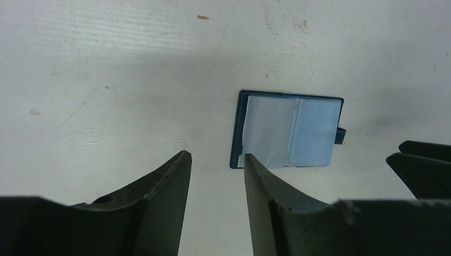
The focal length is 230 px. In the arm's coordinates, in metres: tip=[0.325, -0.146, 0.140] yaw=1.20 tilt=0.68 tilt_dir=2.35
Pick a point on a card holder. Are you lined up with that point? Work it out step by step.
Card holder: pixel (287, 130)
Where the gripper would land if lowered straight down: (186, 115)
Offset right in the picture ≈ 0.130 m
Offset up in the picture ≈ -0.026 m
Picture right, in the arm's axes = (cos(yaw), sin(yaw)) = (cos(1.20), sin(1.20)) = (0.362, 0.932)
Picture up, in the arm's axes = (-sin(yaw), cos(yaw)) = (-0.932, 0.362)
Move = offset right · picture right + offset up · picture up = 0.130 · (0.362, 0.932) + (-0.026) · (-0.932, 0.362) = (0.071, 0.112) m
Goal = tip + move = (0.325, -0.146) + (0.071, 0.112) = (0.396, -0.034) m
Length of the move = √(0.071² + 0.112²) = 0.133 m
Lined up (within 0.02 m)? 0.133 ≥ 0.02, so no
